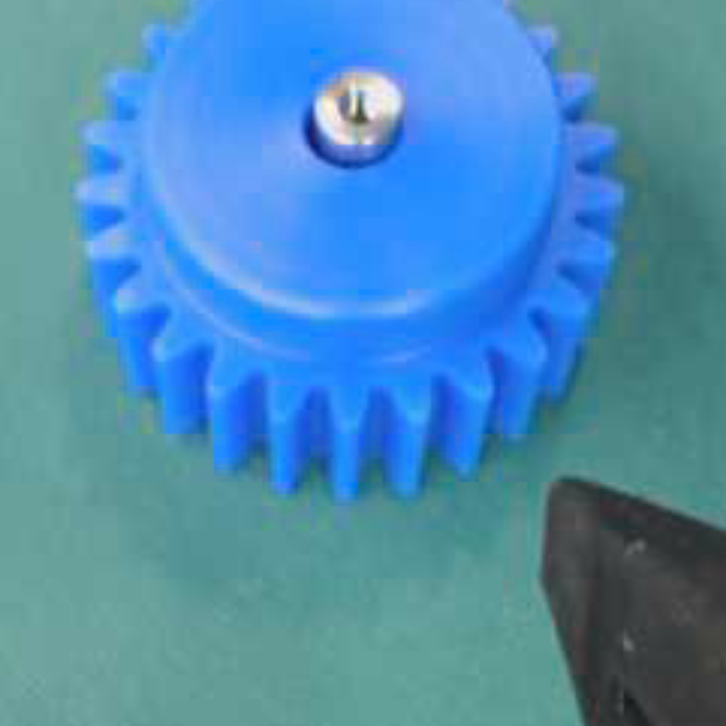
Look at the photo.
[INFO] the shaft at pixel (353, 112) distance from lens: 0.269 m
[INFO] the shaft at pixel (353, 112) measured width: 0.012 m
